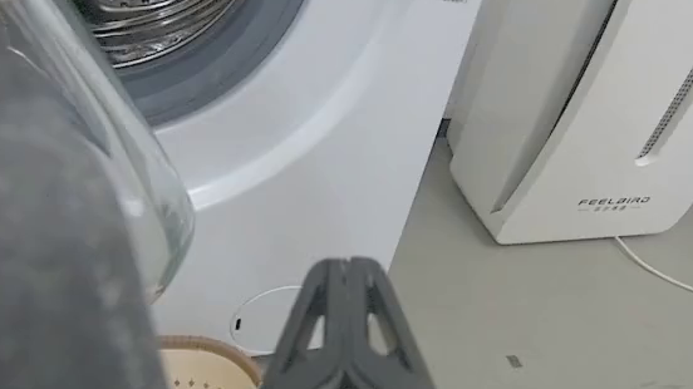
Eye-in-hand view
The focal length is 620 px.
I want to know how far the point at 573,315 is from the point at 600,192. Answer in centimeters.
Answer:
19.8
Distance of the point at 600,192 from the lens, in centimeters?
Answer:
93.6
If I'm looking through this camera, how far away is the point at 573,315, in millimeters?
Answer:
880
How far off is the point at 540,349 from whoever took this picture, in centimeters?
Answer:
81.5
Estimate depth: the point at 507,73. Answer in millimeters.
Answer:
930
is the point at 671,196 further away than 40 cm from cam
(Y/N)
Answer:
Y
